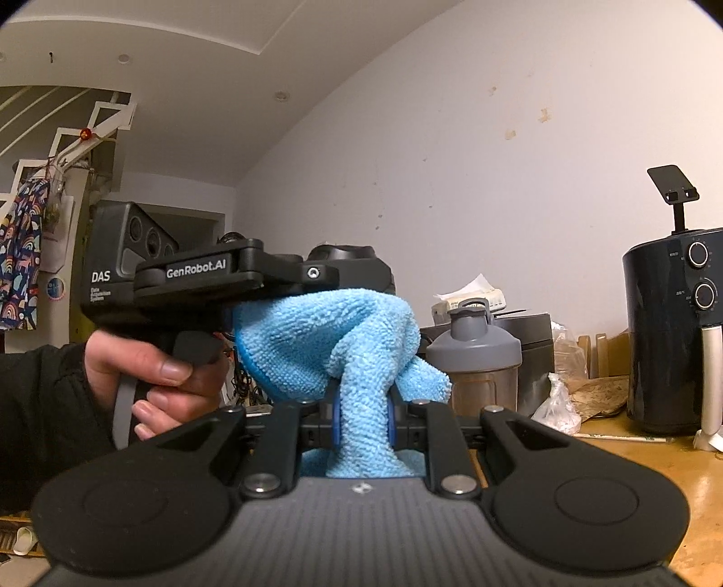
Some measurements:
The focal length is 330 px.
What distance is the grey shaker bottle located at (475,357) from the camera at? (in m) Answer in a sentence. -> From the viewpoint of this photo, the grey shaker bottle located at (475,357) is 0.270 m away.
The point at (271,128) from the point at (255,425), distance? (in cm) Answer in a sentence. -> The actual distance between the point at (271,128) and the point at (255,425) is close to 233.3 cm.
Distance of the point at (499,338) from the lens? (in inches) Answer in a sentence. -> Measured from the camera, the point at (499,338) is 10.9 in away.
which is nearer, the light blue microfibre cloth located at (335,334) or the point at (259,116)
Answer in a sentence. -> Comparing the light blue microfibre cloth located at (335,334) and the point at (259,116), the smaller distance from the camera belongs to the light blue microfibre cloth located at (335,334).
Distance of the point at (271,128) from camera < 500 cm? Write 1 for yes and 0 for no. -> 1
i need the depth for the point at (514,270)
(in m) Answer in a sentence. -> In camera coordinates, the point at (514,270) has a depth of 0.932 m.
